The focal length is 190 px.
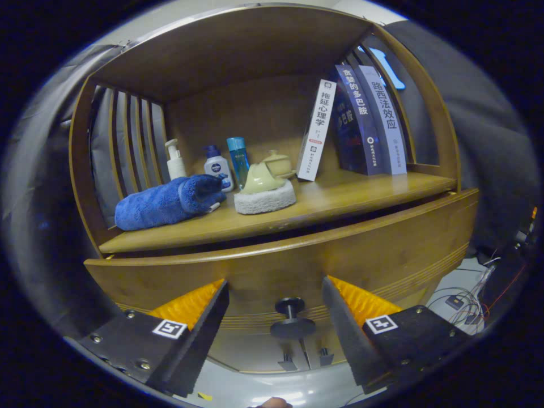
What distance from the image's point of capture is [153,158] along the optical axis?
390 mm

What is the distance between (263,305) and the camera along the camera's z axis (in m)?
0.14

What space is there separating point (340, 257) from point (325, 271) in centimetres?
1.9

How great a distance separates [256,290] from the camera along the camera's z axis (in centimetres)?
14.1

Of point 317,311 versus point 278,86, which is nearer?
point 317,311

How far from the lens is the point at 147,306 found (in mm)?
151

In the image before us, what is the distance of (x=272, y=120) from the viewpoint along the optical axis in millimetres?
479

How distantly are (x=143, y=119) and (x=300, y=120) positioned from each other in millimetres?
432

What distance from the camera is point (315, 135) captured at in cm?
32.6

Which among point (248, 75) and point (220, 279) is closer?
point (220, 279)

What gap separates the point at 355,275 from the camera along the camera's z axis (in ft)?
0.46

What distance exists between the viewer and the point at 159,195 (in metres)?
0.23

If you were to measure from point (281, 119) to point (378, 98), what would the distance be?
29.8 centimetres

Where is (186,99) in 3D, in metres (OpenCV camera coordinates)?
(-0.273, -0.383, 0.452)

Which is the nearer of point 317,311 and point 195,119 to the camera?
point 317,311

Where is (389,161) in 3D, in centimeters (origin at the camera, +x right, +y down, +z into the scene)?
(20.3, -8.7, 27.0)

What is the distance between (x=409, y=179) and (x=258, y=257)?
0.797 feet
